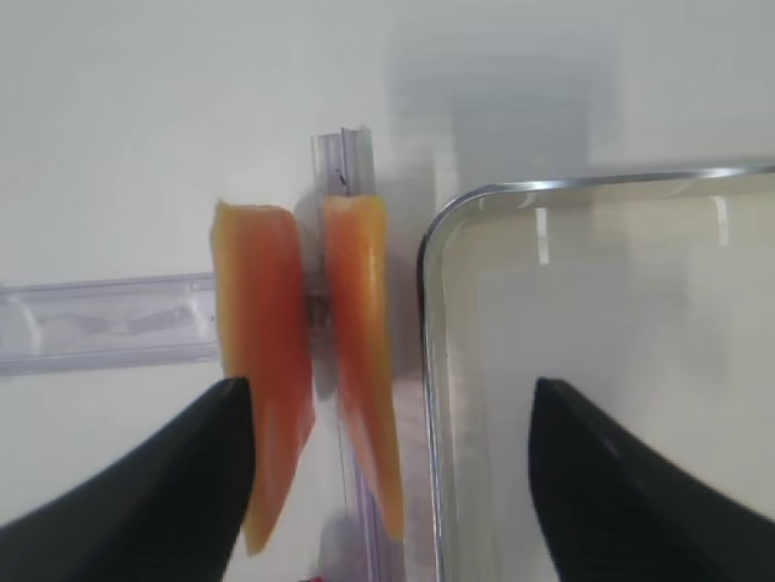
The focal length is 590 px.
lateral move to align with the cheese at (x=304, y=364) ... Left by 30 millimeters.
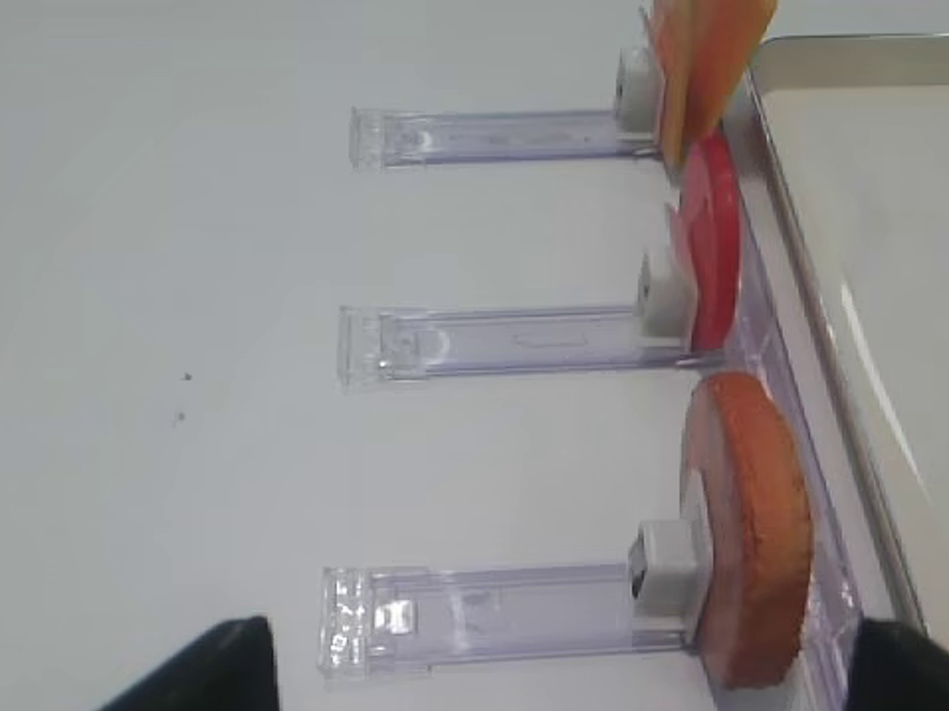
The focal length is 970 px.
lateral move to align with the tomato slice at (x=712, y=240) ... Right by 60 millimeters.
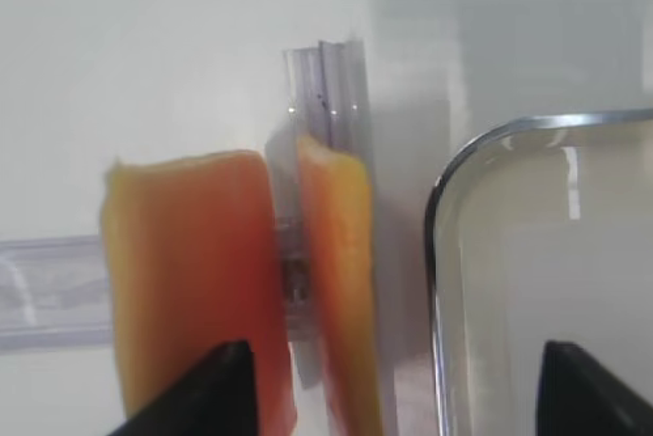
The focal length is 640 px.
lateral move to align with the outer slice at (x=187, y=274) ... Left by 37 millimeters.
